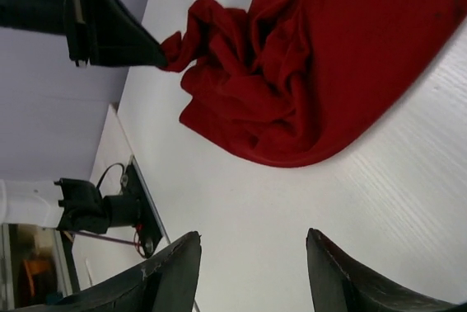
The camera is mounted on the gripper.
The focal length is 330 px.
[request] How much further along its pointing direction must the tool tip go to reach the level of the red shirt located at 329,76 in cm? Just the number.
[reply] 18.4
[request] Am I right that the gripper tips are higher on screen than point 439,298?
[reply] yes
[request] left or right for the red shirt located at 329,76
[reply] right
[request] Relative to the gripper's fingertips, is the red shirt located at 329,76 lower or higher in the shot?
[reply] higher
